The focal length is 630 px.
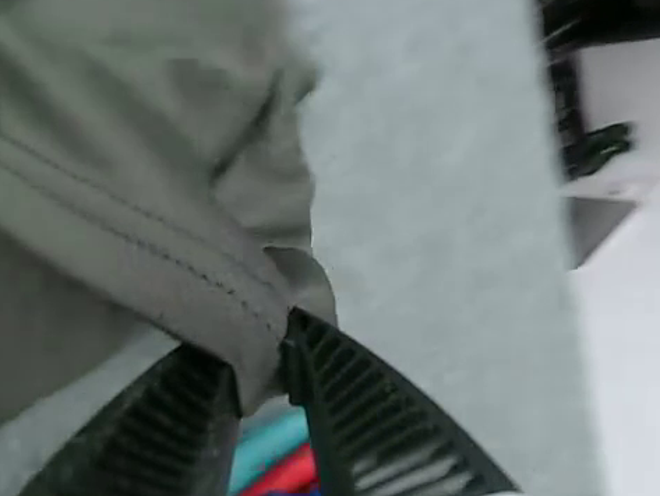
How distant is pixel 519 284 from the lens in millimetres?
441

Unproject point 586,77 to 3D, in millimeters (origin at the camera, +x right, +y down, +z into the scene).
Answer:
(615, -408, 1525)

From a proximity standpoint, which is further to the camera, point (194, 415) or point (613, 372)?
point (613, 372)

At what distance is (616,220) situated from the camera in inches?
46.56

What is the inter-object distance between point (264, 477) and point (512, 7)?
0.32m

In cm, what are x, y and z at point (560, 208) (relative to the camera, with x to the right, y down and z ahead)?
(16.7, -2.8, 46.1)

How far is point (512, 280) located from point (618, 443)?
43.8cm

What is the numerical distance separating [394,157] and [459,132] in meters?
0.06

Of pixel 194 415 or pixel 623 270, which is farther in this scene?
pixel 623 270

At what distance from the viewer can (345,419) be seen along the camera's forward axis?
99 millimetres

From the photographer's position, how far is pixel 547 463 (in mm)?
489

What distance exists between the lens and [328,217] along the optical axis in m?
0.32

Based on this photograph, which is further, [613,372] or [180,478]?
[613,372]

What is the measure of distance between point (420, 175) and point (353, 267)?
0.07 meters

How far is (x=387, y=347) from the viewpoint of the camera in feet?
1.19

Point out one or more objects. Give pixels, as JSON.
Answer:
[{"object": "olive shirt", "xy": [66, 178]}]

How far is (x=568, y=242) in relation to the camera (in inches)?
18.70

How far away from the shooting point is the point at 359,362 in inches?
4.42
